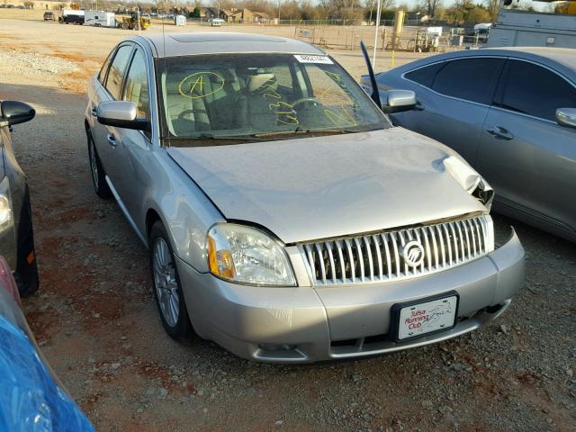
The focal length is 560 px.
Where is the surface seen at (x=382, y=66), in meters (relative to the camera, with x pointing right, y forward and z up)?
(4.07, 24.06, 6.42)

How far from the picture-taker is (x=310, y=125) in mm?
3697

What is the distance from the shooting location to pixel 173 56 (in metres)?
3.79

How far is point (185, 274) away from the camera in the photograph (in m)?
2.70

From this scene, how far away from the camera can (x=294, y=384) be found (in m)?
2.90

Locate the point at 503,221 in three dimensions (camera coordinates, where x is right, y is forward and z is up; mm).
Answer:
(1944, 5062, -53)

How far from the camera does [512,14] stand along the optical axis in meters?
9.09

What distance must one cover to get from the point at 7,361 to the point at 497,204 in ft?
13.7

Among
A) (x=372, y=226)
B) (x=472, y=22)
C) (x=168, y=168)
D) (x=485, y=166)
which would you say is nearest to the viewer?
(x=372, y=226)

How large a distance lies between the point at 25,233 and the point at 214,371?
4.66 ft

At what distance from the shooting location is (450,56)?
5.51 metres

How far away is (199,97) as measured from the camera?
3596 mm

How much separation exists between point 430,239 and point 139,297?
6.57ft

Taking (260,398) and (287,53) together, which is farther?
(287,53)

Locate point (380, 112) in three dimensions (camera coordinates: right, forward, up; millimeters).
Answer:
(662, 4027, 739)

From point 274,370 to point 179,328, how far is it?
0.56 m

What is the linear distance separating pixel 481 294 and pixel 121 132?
269 cm

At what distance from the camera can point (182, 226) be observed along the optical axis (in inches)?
108

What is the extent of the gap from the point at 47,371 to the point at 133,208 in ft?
7.58

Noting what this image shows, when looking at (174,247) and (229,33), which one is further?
(229,33)

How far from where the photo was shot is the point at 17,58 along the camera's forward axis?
746 inches

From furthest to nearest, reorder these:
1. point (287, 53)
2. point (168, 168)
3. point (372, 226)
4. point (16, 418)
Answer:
point (287, 53)
point (168, 168)
point (372, 226)
point (16, 418)
